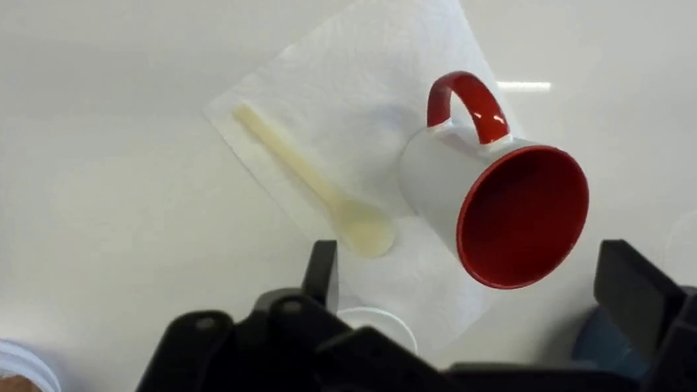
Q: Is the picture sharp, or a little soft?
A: A little soft
Q: For this image, is the camera closer to the point at 411,137 or not, when compared with the point at 315,265? (yes/no)
A: No
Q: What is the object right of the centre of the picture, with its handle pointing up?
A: A white mug with a red inside
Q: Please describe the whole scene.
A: A white mug with a red inside and handle lies on its side next to a pale spoon, with a white napkin under them on a pale, shiny surface. Black gripper parts fill much of the bottom of the view, and a round white rim shows just behind them. Part of a white container with something brown in it is at the lower left, and a dark blue object is partly hidden at the lower right.
Q: Find the depth of the paper napkin at 362,88. (in mm) Reply in plain English.
A: The paper napkin at 362,88 appears at a camera distance of 329 mm.
Q: Range to the pale spoon at 308,174 in mm? Reply in plain English.
A: The pale spoon at 308,174 appears at a camera distance of 334 mm.
